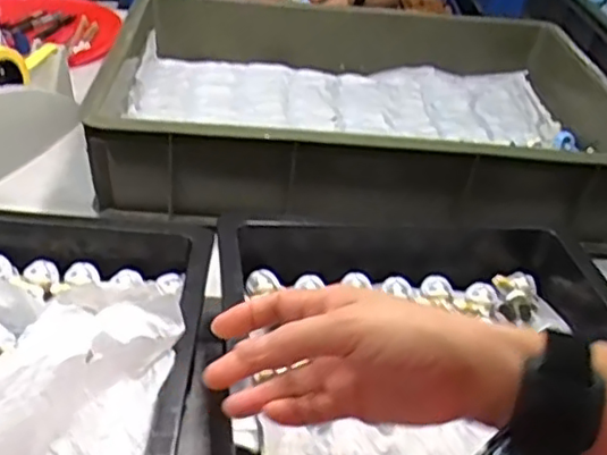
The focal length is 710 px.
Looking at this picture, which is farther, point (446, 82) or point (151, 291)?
point (446, 82)

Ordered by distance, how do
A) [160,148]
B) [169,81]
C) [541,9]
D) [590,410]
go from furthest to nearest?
[541,9] → [169,81] → [160,148] → [590,410]

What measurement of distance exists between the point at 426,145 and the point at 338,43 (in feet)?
1.13

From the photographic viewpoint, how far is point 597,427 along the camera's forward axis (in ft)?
1.04

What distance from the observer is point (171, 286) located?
0.55 meters

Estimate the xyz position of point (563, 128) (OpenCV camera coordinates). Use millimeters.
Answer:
(285, -109, 790)

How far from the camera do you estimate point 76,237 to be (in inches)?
23.14

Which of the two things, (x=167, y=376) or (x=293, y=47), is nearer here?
(x=167, y=376)

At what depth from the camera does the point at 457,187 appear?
67.8cm

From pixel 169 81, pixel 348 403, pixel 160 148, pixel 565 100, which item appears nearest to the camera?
pixel 348 403

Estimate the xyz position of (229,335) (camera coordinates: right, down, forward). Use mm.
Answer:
(-42, 61, 400)

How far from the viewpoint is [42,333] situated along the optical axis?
40.4cm

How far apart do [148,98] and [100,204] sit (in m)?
0.21

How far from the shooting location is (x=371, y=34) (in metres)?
0.91

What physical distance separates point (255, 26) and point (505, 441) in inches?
28.53

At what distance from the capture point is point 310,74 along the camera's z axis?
93.1 centimetres

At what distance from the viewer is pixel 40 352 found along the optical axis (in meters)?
0.39

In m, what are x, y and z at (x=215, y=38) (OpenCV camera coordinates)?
(-0.120, -0.256, 0.948)

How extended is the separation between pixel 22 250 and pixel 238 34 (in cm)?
48.2

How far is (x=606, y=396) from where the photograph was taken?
0.32 meters

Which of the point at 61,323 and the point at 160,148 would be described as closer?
the point at 61,323

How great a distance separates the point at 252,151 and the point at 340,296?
324 mm

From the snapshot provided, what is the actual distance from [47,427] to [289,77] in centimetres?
61.6
